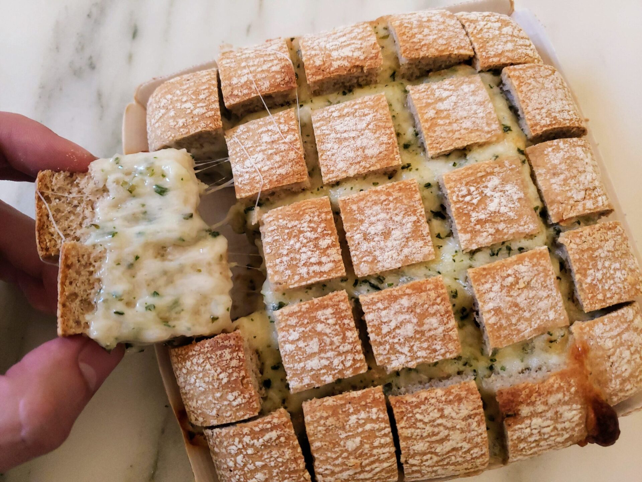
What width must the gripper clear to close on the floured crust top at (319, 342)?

3.2 centimeters

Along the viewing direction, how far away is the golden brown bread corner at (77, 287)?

21.4 centimeters

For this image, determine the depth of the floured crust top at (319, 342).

21.4 centimeters

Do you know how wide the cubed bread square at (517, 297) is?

3.6 centimeters

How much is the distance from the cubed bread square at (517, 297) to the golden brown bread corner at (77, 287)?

15.9 centimeters

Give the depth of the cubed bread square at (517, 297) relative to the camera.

21.4 centimeters

